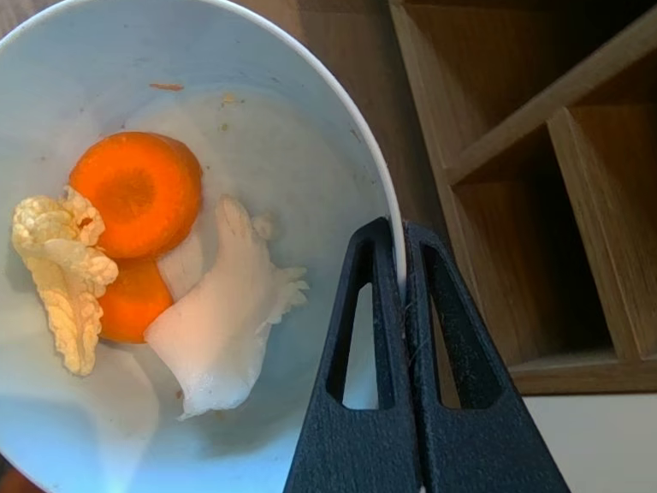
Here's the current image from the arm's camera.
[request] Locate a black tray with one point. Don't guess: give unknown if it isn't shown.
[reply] unknown
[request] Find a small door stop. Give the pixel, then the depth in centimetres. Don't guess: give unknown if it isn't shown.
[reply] unknown
